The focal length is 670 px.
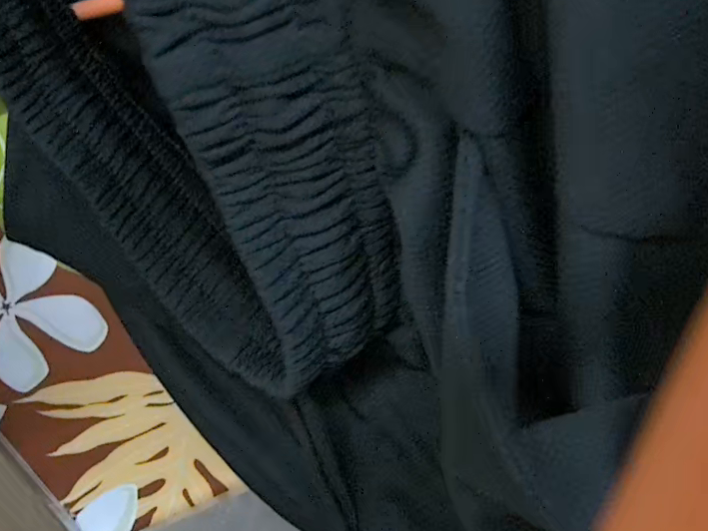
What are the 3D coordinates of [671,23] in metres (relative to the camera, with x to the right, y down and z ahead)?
(0.053, -0.038, 0.107)

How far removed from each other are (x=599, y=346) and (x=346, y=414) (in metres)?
0.179

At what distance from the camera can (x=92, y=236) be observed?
317 mm

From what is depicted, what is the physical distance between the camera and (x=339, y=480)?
11.57 inches

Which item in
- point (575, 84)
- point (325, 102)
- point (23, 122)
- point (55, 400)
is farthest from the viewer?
point (55, 400)

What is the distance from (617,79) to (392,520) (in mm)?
232

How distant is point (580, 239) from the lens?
0.137 m

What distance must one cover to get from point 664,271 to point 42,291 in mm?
530

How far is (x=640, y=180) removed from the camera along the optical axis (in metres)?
0.125

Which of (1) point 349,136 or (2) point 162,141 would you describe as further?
(2) point 162,141

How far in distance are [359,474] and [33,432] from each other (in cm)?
42.6

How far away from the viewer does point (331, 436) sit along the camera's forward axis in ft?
0.956

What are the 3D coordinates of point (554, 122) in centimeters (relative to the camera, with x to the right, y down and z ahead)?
(4.0, -2.6, 12.8)

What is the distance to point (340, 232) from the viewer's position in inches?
7.06

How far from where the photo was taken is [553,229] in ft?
0.469

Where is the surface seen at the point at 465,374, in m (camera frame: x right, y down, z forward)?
(0.024, 0.021, 0.139)

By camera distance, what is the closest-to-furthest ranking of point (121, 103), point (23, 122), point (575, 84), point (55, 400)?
point (575, 84), point (23, 122), point (121, 103), point (55, 400)

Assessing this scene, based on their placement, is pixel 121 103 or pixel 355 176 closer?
pixel 355 176

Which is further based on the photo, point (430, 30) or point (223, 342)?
point (223, 342)

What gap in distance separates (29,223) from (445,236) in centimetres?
23.6

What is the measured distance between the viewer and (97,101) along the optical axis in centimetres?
26.4

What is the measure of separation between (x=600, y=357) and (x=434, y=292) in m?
0.040

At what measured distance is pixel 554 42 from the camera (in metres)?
0.118
